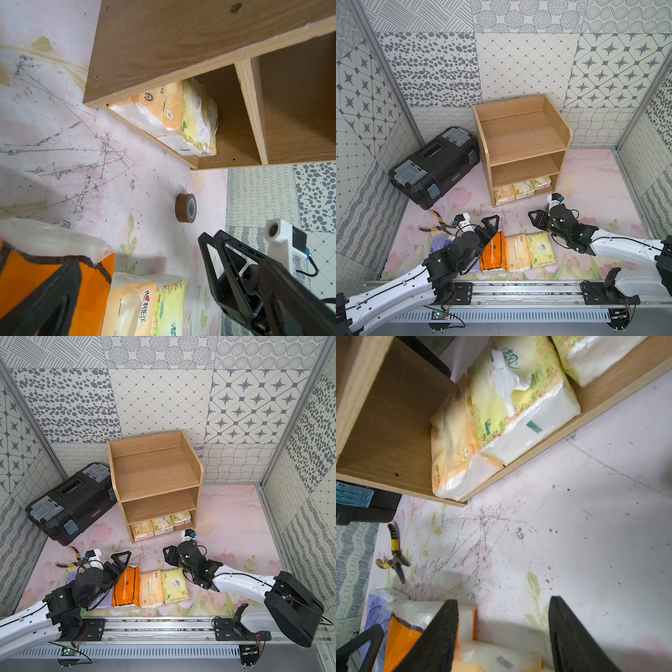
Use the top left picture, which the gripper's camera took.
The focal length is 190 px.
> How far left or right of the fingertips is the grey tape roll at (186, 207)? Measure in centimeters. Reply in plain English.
The side offset from the fingertips to the grey tape roll at (186, 207) works out to 3.4 cm to the right.
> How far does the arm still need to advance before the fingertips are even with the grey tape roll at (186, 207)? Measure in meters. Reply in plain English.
Measured along the approach axis, the fingertips are short of the grey tape roll at (186, 207) by 0.237 m.
